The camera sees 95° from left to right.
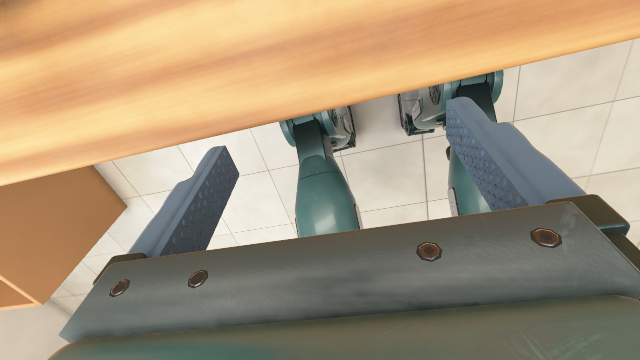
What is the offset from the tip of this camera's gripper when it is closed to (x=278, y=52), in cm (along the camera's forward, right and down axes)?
(7.8, -3.9, -7.9)

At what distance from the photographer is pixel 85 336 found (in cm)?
6.3

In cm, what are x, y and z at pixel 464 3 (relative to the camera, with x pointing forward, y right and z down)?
(20.5, 10.0, -12.3)

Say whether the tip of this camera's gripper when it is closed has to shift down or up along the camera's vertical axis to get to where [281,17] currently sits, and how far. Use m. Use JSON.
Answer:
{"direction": "up", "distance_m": 0.098}

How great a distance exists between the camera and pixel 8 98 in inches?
10.35

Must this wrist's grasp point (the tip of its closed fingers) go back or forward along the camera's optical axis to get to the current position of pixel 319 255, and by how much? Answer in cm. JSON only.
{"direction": "back", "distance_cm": 8.8}

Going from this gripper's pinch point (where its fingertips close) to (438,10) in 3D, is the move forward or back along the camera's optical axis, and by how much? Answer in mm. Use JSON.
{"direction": "forward", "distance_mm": 57}

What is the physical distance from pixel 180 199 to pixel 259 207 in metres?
1.202

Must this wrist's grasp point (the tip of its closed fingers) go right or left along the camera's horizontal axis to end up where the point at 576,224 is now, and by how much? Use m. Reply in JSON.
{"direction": "right", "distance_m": 0.041}

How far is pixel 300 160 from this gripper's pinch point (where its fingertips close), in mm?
382

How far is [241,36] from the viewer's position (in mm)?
224

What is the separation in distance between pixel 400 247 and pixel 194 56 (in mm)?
237

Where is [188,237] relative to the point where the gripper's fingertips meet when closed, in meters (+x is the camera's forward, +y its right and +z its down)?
(-0.038, -0.057, 0.042)

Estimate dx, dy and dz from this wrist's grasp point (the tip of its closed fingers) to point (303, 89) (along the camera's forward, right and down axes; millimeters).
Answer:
(95, -20, -55)

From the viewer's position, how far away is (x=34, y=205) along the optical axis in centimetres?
97.1

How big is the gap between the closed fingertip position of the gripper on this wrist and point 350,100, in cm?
11.1

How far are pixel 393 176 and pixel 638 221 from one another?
107.6cm

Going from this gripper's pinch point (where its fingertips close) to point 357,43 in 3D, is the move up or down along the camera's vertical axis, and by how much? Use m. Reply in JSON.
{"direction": "up", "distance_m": 0.083}

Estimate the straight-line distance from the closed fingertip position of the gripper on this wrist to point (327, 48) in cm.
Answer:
11.0

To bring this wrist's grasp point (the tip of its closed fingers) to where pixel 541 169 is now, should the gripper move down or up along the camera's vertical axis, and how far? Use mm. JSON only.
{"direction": "down", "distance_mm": 17}
